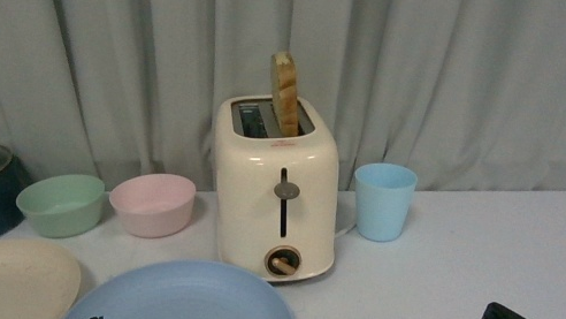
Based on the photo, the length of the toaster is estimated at 7.4 inches.
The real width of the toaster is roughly 4.9 inches.
